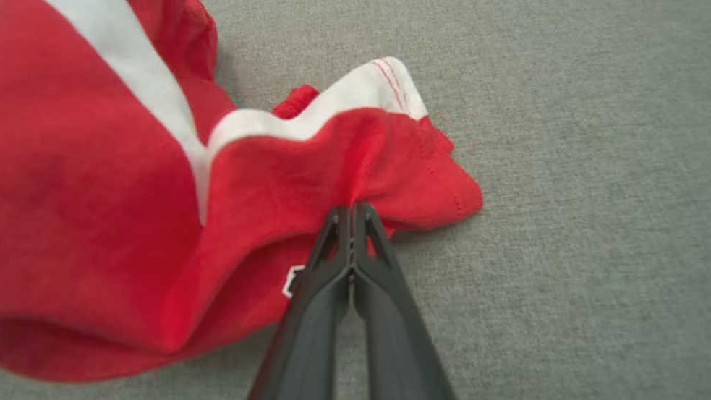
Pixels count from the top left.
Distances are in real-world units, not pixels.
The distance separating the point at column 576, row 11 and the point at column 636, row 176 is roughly 11.5 cm.
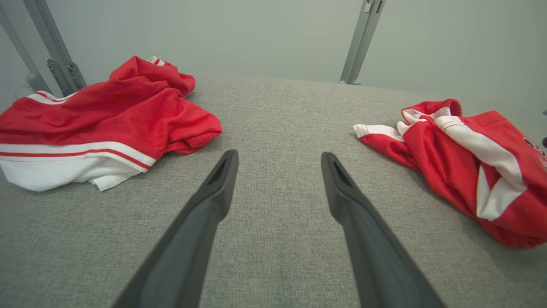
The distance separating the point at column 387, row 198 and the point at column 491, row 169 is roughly 9.9 cm.
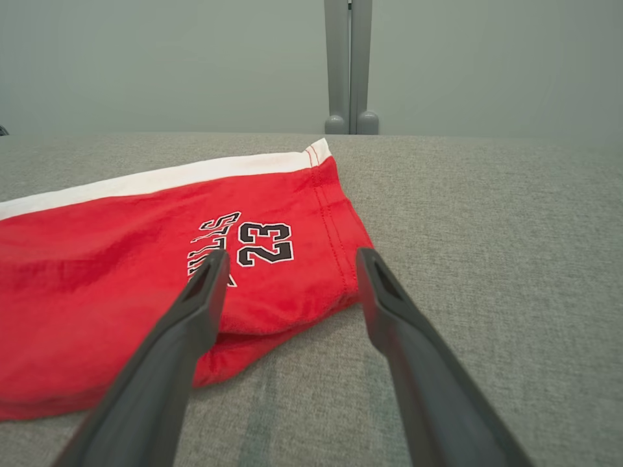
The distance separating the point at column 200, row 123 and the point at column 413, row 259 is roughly 61.0 cm.
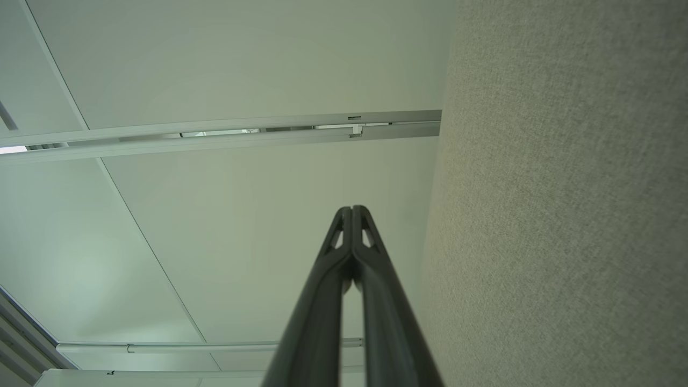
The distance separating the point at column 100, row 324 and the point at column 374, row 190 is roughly 128.7 cm.
